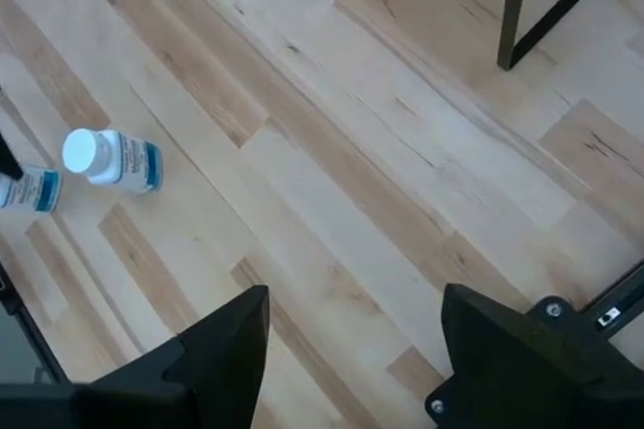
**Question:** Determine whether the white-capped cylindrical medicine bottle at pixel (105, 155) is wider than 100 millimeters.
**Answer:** No.

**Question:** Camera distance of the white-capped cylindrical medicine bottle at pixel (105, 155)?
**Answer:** 359 millimeters from the camera.

